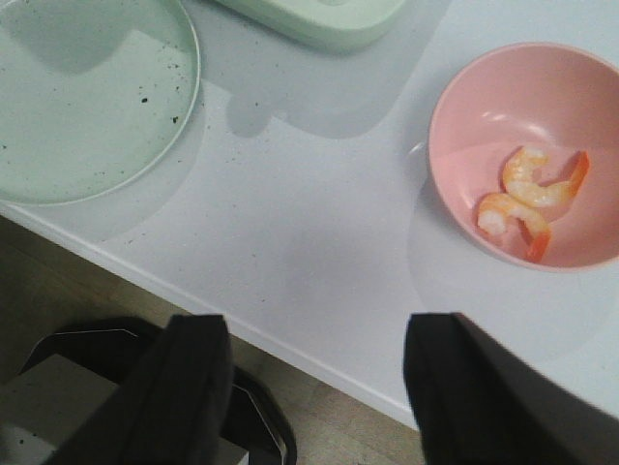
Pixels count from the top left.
### How far away does pixel (222, 242) sit from the point where this was shot?
30.8cm.

### From where this photo was taken, how far away is pixel (11, 166)?
31.4cm.

### Tell me whether pixel (94, 28) is closer to the camera than pixel (548, 264).
No.

### What's the distance to pixel (373, 210) from the camera position?
31.5cm.

### Distance of pixel (490, 314) from the lens?
29.9cm.

### So how far away from us is pixel (41, 223) in this picture?
30.3cm.

